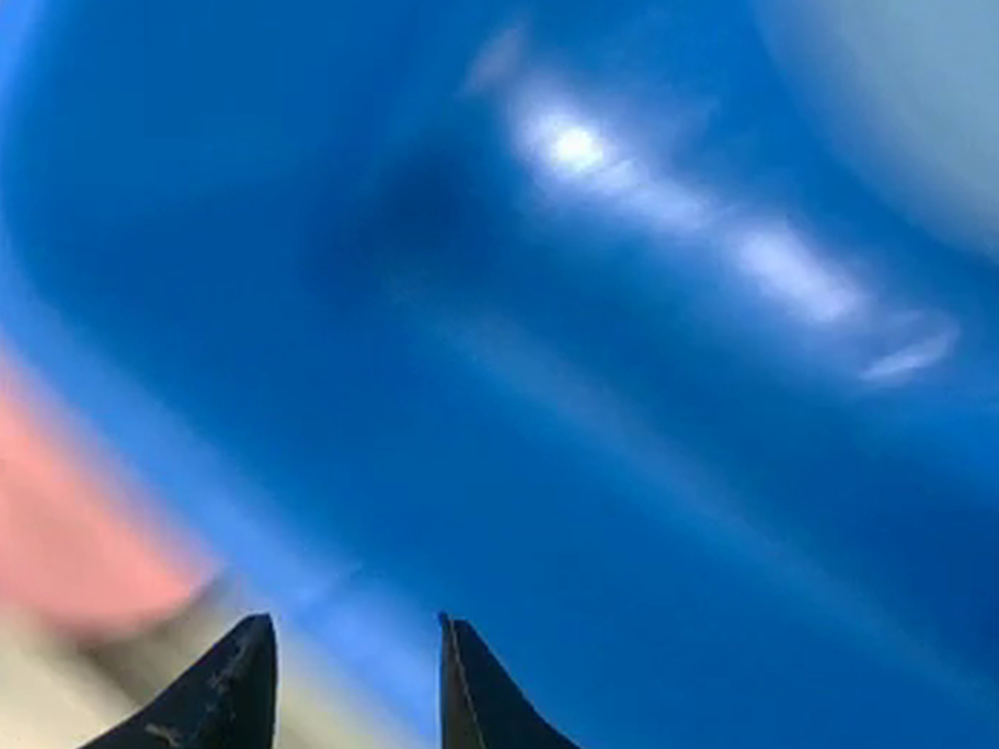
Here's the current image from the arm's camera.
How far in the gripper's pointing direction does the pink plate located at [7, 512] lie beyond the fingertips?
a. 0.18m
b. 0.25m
a
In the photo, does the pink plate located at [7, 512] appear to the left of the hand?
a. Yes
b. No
a
